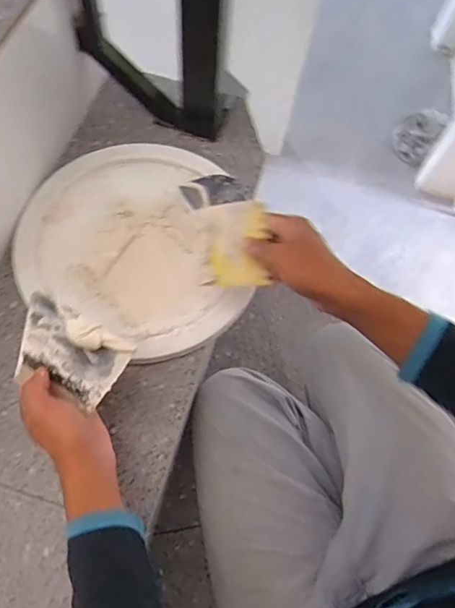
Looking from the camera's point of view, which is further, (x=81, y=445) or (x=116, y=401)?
(x=116, y=401)

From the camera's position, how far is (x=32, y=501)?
0.47 metres

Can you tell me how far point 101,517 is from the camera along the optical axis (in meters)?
0.39

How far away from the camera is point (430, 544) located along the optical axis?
1.630 feet

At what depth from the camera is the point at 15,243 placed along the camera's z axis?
0.56 meters

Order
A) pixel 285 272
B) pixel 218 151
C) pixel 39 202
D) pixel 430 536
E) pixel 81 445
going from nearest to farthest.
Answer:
pixel 81 445 < pixel 285 272 < pixel 430 536 < pixel 39 202 < pixel 218 151

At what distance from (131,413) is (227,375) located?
15.5 centimetres

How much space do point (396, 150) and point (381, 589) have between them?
228.3 cm

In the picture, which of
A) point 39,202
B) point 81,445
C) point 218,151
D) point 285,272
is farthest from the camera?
point 218,151

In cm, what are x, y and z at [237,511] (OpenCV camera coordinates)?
(1.1, 22.9, 53.3)

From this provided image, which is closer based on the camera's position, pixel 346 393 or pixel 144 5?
pixel 346 393

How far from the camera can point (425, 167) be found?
2.32m

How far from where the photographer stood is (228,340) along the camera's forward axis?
0.75 m

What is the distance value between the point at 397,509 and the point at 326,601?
11.8cm

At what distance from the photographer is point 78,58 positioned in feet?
1.94

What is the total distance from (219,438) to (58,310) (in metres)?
0.26

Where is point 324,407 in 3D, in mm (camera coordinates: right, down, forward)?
(131, 140, 654)

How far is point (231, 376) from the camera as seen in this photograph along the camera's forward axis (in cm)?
61.6

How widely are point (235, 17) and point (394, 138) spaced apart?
3.320 ft

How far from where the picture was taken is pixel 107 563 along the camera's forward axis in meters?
0.37

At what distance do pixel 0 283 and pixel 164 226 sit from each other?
0.21 metres

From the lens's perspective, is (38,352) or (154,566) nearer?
(38,352)

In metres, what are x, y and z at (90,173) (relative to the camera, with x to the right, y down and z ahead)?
(-0.181, -0.171, 0.598)
